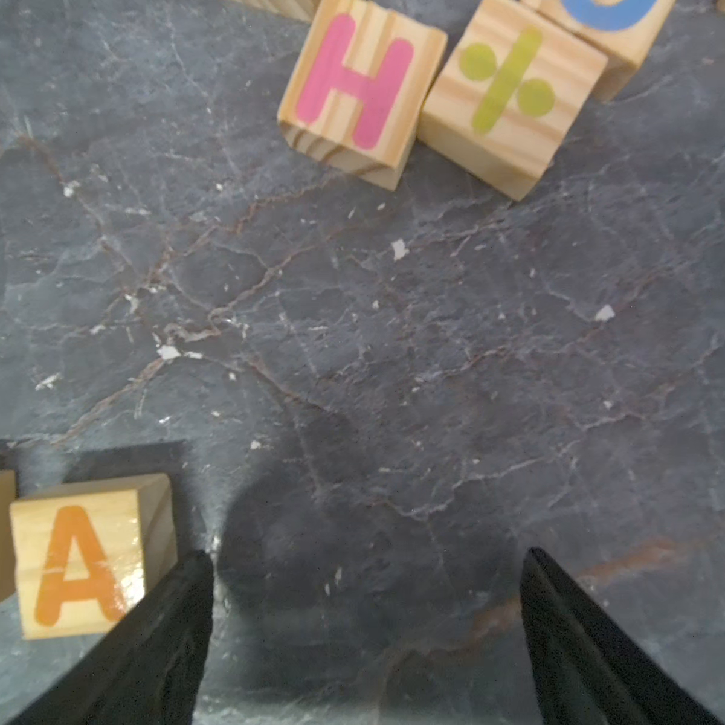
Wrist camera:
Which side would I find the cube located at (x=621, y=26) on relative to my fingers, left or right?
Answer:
Right for the cube located at (x=621, y=26).
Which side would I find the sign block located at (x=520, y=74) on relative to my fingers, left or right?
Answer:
Right for the sign block located at (x=520, y=74).
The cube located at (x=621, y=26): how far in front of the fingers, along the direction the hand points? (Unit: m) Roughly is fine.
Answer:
Close to 0.05 meters.
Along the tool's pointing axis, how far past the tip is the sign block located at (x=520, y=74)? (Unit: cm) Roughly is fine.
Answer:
Approx. 4 centimeters.
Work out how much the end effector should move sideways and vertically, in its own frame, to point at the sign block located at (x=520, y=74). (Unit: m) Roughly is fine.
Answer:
Move the gripper 0.03 meters to the right and 0.10 meters up.
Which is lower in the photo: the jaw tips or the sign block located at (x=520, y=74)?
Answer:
In the photo, the jaw tips appear lower than the sign block located at (x=520, y=74).
